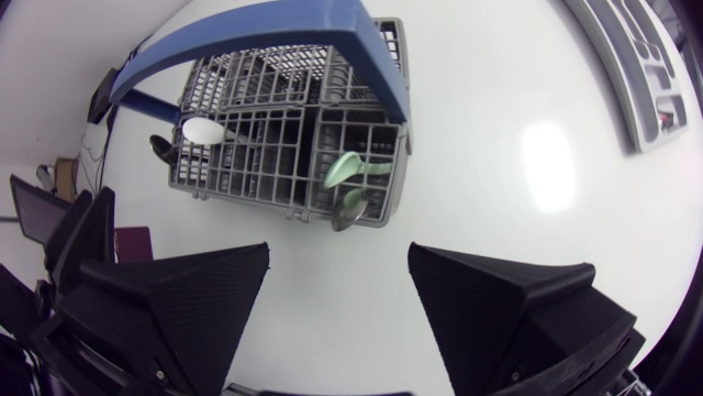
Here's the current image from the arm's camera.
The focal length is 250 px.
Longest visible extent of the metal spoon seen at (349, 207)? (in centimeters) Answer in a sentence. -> The longest side of the metal spoon seen at (349, 207) is approximately 3 cm.
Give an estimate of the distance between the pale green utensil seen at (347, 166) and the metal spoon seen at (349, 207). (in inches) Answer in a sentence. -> A string stretched from the pale green utensil seen at (347, 166) to the metal spoon seen at (349, 207) would measure 1 in.
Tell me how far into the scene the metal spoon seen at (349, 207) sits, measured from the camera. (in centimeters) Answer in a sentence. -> Measured from the camera, the metal spoon seen at (349, 207) is 14 cm away.
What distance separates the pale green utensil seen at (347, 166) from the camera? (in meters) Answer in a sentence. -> The camera is separated from the pale green utensil seen at (347, 166) by 0.14 m.
